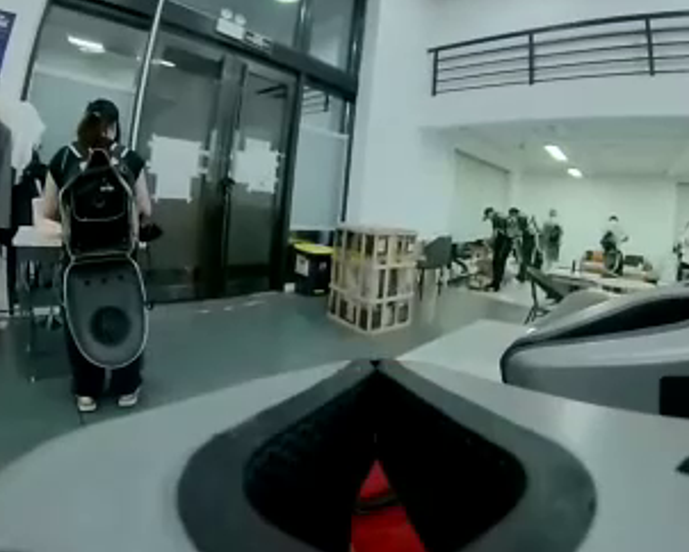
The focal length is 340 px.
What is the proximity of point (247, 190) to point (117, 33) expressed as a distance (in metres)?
1.850

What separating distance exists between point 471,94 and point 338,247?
3116 millimetres

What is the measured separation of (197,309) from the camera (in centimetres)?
307.1

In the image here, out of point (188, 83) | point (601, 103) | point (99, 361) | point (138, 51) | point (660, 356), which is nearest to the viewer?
point (660, 356)

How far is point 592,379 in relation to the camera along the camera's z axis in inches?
3.98

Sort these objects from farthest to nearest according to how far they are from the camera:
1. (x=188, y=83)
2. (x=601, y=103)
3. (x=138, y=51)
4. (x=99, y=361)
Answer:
(x=601, y=103), (x=188, y=83), (x=138, y=51), (x=99, y=361)

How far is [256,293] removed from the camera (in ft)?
12.116

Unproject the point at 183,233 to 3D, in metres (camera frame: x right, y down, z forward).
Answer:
(-1.465, -0.341, 2.997)

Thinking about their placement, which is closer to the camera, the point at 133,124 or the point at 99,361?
the point at 99,361

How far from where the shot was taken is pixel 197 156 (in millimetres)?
2868

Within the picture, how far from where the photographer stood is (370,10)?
357.4 cm

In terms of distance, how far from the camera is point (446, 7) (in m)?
4.161

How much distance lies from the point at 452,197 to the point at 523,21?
2.932 meters

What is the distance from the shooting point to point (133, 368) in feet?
5.332

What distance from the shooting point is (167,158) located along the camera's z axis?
2.694 m

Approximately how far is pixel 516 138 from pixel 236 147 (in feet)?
13.475

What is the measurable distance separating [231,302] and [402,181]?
270.5cm

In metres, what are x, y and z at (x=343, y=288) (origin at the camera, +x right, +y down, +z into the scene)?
(-0.011, 0.113, 3.068)

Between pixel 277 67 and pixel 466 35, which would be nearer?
pixel 277 67

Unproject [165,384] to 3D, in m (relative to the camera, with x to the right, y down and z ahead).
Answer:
(-0.992, 0.634, 1.858)

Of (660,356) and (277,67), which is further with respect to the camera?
(277,67)

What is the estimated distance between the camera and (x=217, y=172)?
3.051 m

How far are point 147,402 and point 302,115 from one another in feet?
10.285
